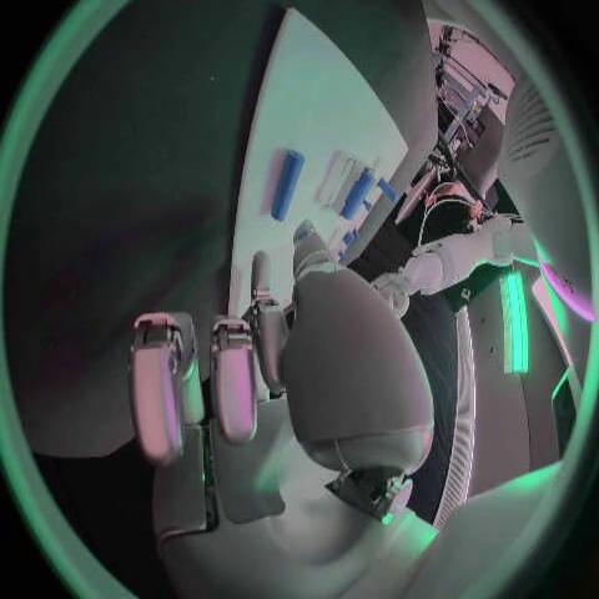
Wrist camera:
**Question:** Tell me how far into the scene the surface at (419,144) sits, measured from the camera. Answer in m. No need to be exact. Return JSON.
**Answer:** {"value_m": 0.29}

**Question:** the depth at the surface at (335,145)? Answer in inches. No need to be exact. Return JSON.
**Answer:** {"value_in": 5}

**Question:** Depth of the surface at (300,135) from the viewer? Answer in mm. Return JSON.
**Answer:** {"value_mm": 106}

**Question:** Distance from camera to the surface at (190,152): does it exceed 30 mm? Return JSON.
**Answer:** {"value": true}

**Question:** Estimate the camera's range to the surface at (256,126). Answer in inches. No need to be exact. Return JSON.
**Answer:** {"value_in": 3}

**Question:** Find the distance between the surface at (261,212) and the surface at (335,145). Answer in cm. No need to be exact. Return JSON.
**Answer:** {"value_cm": 9}

